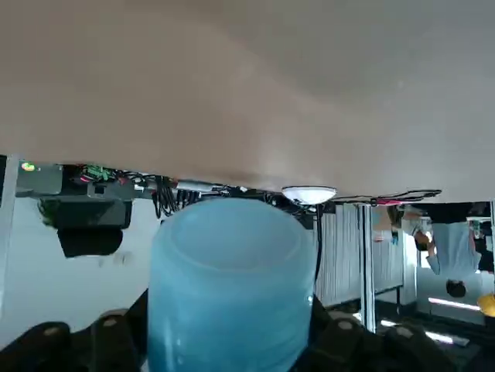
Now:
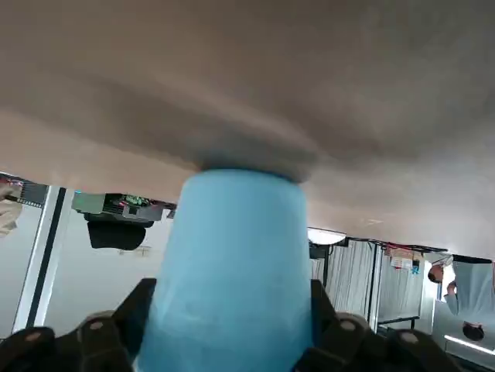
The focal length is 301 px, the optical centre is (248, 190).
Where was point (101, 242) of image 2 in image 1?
[75, 250]
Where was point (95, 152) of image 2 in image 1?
out of view
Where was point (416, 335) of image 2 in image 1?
on the gripper
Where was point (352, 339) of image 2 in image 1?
on the gripper
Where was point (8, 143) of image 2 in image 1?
out of view
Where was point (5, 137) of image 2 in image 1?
out of view
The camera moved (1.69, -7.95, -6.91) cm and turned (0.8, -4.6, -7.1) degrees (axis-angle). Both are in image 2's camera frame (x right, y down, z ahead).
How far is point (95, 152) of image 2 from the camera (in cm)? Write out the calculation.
Same point in image 1: out of view, so can't triangulate
Depth by eye ≈ 15.3 cm
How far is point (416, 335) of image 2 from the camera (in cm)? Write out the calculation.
Same point in image 1: it moves with the camera, so can't triangulate
Depth by eye ≈ 9.3 cm
